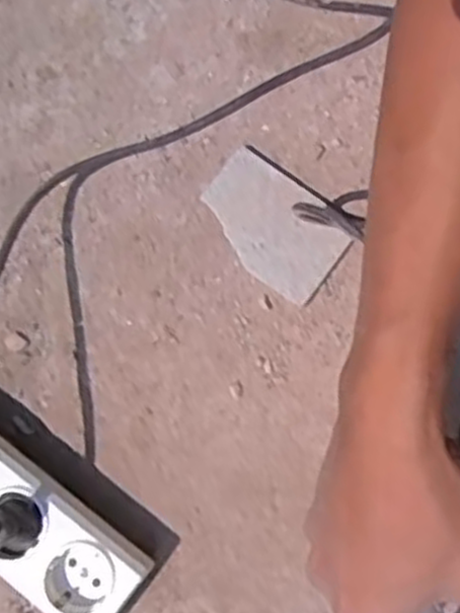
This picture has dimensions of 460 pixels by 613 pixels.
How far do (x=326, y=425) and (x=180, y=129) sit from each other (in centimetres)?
22.8

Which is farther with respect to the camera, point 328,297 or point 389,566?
point 328,297

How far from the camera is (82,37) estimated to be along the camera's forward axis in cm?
56.7

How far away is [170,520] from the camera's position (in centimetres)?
54.2

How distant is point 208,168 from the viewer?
0.552 m

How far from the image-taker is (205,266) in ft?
1.801

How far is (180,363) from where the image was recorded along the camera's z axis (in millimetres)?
547

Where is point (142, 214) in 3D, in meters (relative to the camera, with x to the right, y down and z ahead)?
(-0.061, -0.065, 0.555)

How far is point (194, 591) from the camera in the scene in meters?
0.541

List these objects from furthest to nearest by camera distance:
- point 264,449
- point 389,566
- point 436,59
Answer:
point 264,449
point 389,566
point 436,59

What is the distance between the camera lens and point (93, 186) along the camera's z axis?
0.558m

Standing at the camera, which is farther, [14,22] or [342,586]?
[14,22]

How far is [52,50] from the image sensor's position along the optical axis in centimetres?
56.8

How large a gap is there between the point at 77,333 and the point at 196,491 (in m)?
0.132

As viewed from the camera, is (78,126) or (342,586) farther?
(78,126)

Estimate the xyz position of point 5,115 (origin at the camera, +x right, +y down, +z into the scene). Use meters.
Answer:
(-0.161, -0.138, 0.569)

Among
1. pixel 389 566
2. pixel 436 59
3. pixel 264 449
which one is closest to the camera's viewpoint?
pixel 436 59

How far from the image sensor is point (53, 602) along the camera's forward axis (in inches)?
20.01

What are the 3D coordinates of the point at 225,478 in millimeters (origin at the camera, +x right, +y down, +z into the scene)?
(-2, 112, 539)

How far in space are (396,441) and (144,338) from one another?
0.272 meters

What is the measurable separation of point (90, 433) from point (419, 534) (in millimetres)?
287

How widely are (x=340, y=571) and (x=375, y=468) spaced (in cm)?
5.3

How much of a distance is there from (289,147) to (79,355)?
20.3 centimetres
